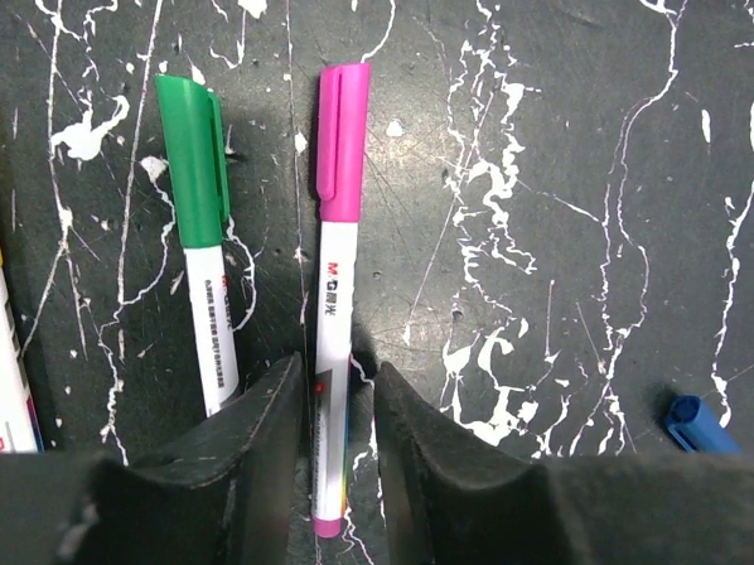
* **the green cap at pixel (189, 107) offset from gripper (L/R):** left 35 mm
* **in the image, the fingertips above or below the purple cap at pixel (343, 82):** below
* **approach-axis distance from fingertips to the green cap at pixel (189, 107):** 31 mm
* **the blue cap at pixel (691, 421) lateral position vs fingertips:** right 123 mm
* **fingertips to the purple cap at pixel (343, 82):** 79 mm
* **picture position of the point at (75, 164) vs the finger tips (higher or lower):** higher
